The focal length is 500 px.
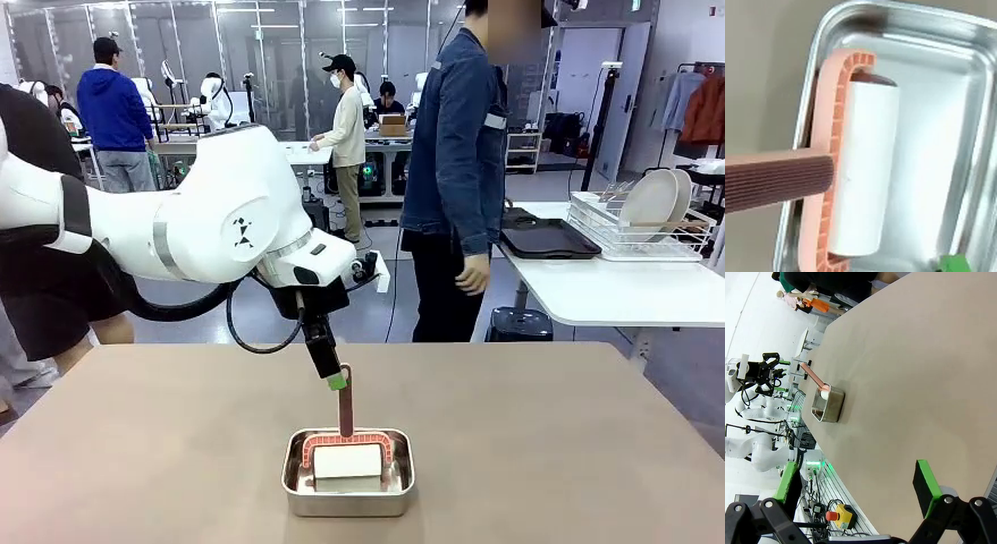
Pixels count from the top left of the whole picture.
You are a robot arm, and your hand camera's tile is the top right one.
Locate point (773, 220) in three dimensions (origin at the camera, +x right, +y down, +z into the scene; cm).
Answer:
(-5.7, 5.6, 32.3)

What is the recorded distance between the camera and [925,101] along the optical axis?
321 millimetres

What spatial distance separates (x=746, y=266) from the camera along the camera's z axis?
32.5 centimetres

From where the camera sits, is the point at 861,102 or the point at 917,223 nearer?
the point at 861,102

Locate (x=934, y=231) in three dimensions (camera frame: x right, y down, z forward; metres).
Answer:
(0.050, 0.063, 0.330)

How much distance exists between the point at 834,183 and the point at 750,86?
0.09m

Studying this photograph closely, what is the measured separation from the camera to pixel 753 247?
0.32 m

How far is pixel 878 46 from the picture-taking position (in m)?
0.31

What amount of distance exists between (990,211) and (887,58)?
115 millimetres

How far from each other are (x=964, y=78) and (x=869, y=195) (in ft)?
0.34

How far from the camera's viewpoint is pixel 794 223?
28.0cm

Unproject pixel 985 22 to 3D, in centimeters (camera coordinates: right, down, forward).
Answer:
(6.8, -6.0, 26.2)

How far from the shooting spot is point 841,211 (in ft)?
0.91

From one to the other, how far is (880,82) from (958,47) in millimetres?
65

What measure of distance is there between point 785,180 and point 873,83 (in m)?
0.08

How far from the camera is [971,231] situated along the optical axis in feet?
1.04

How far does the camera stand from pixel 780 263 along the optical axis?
0.27 m

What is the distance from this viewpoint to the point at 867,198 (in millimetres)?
280

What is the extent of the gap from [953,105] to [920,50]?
42 millimetres
